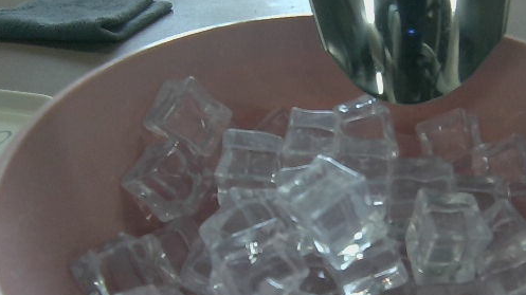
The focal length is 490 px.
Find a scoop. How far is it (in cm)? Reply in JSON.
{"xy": [411, 18], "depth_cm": 18.4}
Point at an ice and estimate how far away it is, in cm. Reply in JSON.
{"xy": [185, 113], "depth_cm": 19.8}
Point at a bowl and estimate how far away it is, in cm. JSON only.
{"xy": [60, 203], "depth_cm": 15.5}
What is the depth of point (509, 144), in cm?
20.2
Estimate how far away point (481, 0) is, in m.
0.187
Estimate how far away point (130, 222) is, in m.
0.184
